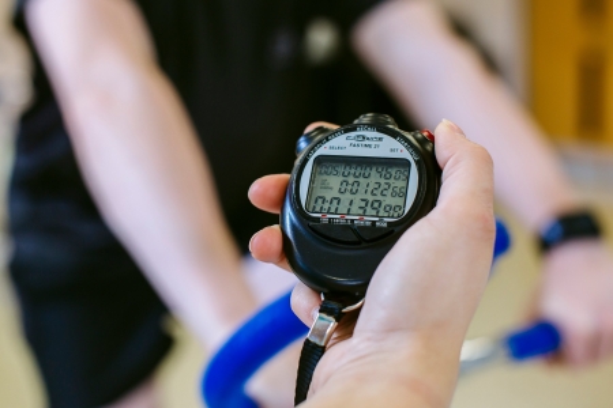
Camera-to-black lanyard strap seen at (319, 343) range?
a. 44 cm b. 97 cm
a. 44 cm

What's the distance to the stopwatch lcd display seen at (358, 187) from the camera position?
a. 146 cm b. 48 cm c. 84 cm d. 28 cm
b. 48 cm

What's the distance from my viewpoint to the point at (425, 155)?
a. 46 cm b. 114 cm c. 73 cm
a. 46 cm

